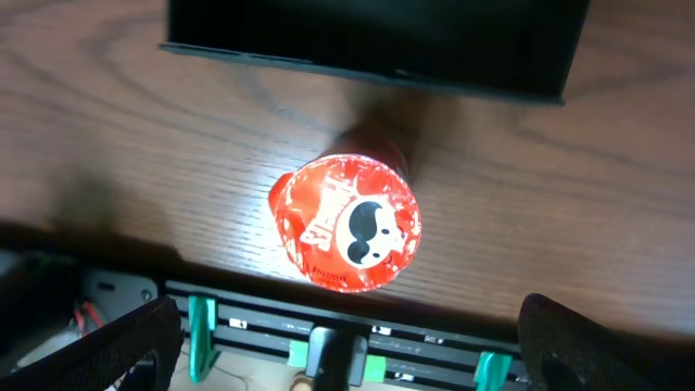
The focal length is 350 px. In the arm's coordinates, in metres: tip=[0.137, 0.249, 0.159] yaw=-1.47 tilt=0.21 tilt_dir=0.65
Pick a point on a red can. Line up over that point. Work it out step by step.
Red can: pixel (343, 205)
Going straight down, the gripper lands at: (363, 226)
Gap right in the image ≈ -0.009 m
Gap up in the image ≈ 0.010 m
Image right, in the arm's axes = (cos(yaw), sin(yaw)) = (cos(-1.47), sin(-1.47)) = (0.101, -0.995)
Image up, in the arm's axes = (-sin(yaw), cos(yaw)) = (0.995, 0.101)
Move = gap right × image right + gap up × image up = -0.009 × (0.101, -0.995) + 0.010 × (0.995, 0.101) = (0.009, 0.010) m
Target = tip + move = (0.137, 0.249) + (0.009, 0.010) = (0.146, 0.259) m
Distance to move = √(0.009² + 0.010²) = 0.013 m
Already lined up (within 0.02 m)? 0.013 < 0.02, so yes
